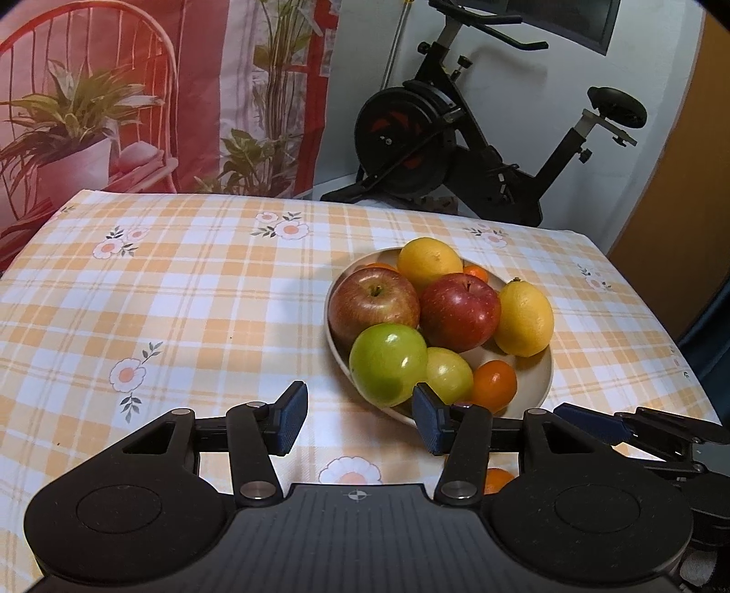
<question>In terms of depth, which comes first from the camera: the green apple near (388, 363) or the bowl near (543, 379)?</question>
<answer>the green apple</answer>
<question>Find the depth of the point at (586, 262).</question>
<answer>17.9in</answer>
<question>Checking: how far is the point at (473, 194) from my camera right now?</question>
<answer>46.8in</answer>
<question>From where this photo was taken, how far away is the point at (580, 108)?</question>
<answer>37.0in</answer>
